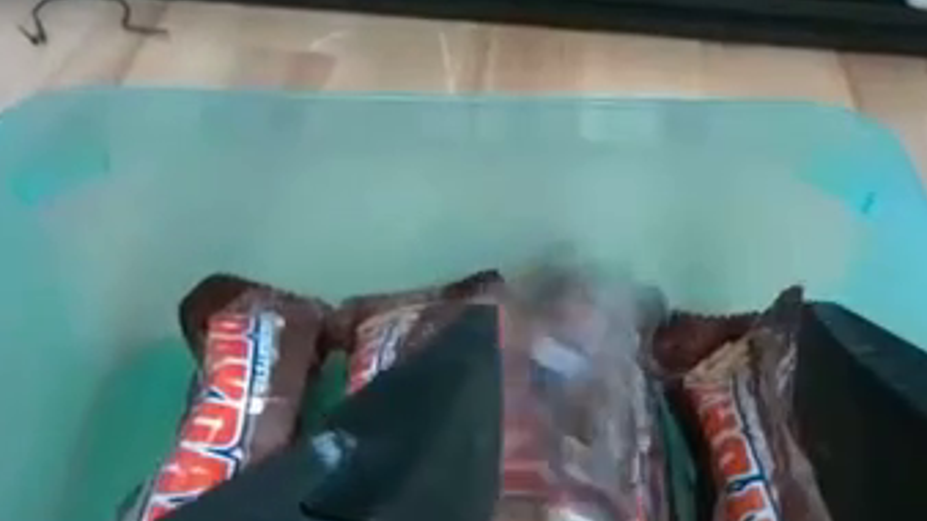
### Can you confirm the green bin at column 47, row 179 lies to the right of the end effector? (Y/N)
N

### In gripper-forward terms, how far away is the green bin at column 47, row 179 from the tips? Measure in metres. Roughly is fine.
Approx. 0.07 m

